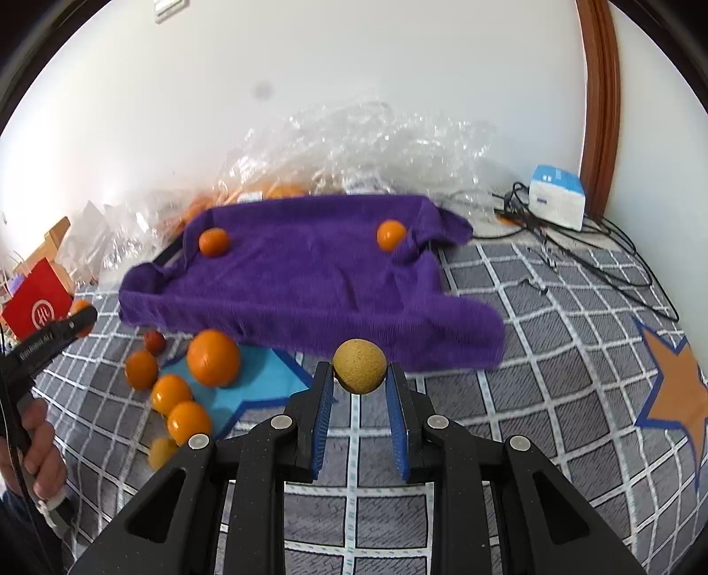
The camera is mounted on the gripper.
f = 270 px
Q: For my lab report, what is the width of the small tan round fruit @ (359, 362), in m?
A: 0.022
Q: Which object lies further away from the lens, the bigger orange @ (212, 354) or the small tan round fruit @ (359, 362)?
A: bigger orange
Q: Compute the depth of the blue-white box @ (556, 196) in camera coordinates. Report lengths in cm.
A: 28.5
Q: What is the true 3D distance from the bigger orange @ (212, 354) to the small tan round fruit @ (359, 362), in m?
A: 0.116
